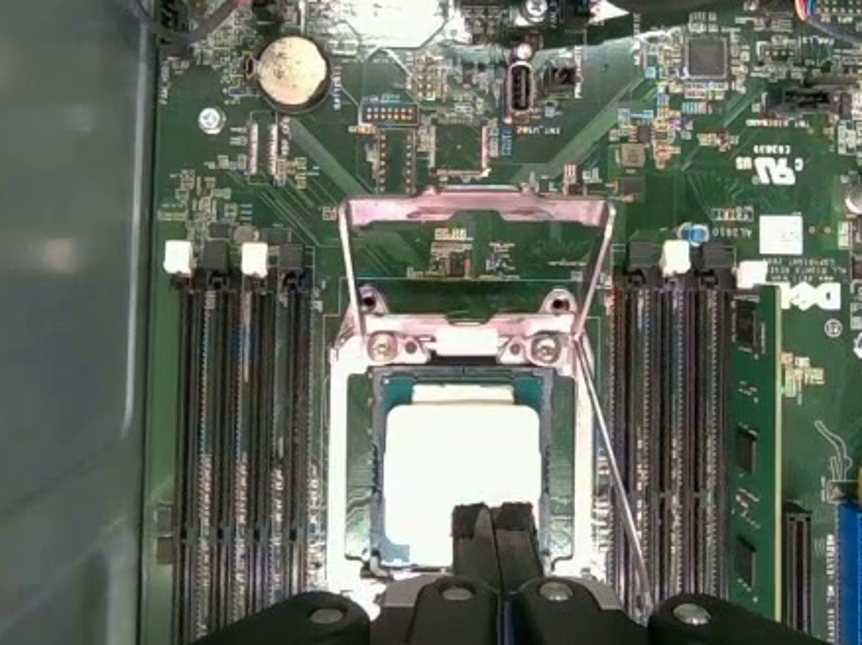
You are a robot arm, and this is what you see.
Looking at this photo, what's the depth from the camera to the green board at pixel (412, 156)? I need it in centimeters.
23.1 cm

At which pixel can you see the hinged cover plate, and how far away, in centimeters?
(479, 209), 23.0 cm

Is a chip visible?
Yes

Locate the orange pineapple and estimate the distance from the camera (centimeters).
The camera can't see the orange pineapple from here.

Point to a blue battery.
I can't spot any blue battery.

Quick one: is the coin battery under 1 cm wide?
No

